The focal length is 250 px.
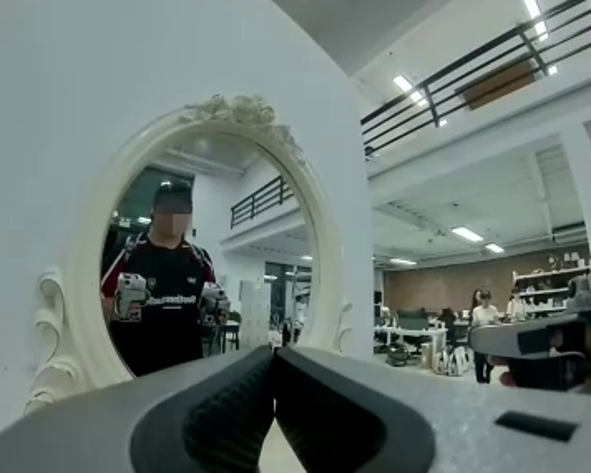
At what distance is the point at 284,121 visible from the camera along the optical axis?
558mm

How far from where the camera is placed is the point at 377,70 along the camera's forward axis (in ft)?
13.33

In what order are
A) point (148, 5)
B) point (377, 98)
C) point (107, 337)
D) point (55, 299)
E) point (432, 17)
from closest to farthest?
point (55, 299) → point (107, 337) → point (148, 5) → point (432, 17) → point (377, 98)

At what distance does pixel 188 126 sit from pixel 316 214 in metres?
0.35

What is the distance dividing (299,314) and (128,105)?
561 mm

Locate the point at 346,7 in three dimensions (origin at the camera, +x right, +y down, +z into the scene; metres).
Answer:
(0.903, -3.620, 3.103)

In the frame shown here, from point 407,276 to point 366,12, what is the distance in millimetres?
5203

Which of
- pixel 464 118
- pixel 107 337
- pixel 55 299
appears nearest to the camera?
pixel 55 299

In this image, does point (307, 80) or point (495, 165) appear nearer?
point (307, 80)

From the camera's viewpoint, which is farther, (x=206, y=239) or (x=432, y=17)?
(x=432, y=17)

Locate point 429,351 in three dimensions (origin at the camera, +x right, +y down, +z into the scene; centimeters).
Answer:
(265.5, 225.0, 448.0)

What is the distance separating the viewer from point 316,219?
0.61 metres

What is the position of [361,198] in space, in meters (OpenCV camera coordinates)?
(0.210, -0.121, 0.786)

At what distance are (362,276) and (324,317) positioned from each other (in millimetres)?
220

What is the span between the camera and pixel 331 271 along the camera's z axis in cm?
59.8

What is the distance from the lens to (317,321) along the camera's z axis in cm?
55.6

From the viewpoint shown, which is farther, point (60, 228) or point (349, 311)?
point (349, 311)

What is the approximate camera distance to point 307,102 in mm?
702

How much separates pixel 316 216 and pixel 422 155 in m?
2.46

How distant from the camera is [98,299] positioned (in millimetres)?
312

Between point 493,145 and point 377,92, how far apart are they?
3.33 m

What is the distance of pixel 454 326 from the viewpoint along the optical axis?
4.98m

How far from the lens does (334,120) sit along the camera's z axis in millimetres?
778
